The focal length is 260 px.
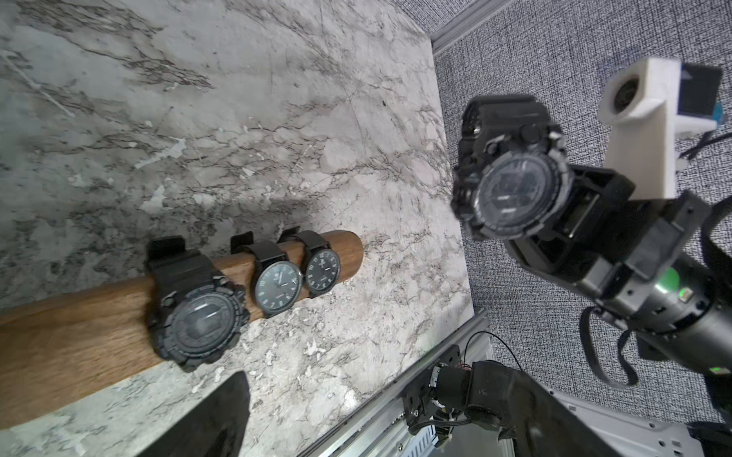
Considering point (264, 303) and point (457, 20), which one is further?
point (457, 20)

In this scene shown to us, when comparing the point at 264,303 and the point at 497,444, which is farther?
the point at 497,444

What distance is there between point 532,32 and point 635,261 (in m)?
0.703

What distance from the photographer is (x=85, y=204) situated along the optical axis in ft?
0.657

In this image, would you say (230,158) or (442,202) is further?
(442,202)

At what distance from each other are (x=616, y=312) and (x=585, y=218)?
4.7cm

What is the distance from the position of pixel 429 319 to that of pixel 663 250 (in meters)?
0.417

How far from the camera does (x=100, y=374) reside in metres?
0.140

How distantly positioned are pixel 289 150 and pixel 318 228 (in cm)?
9.8

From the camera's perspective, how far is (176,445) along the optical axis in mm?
63

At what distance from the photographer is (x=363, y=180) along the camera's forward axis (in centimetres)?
42.4

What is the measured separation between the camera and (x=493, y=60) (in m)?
0.661

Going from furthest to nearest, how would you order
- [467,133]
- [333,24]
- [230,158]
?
[333,24], [230,158], [467,133]

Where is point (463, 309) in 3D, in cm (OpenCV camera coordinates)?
(23.4, 18.2, 61.5)

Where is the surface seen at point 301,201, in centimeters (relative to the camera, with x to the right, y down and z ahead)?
(-8.0, -3.2, 33.5)

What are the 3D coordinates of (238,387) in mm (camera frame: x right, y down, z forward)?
(-42, 49, 87)

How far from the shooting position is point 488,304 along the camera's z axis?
2.309 ft

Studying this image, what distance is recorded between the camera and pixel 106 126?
0.215 metres

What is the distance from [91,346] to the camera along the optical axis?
0.137 m

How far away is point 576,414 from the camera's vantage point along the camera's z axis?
1.151 feet

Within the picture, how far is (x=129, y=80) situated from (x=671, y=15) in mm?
825

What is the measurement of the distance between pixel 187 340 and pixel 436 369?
43.1 cm

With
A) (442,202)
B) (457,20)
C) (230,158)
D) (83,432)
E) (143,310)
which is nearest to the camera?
(143,310)
